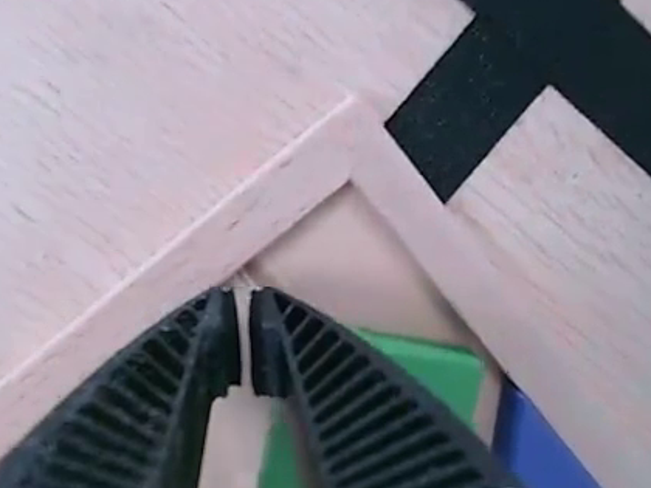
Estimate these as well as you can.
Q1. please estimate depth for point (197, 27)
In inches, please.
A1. 4.8 in

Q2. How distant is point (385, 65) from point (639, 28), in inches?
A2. 1.9 in

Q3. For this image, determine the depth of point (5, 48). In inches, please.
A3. 4.7 in

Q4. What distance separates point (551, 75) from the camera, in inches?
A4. 5.2 in

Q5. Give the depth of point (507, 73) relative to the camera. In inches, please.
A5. 5.1 in

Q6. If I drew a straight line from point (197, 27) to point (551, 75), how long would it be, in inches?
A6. 2.6 in

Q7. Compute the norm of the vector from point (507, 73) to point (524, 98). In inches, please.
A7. 0.2 in

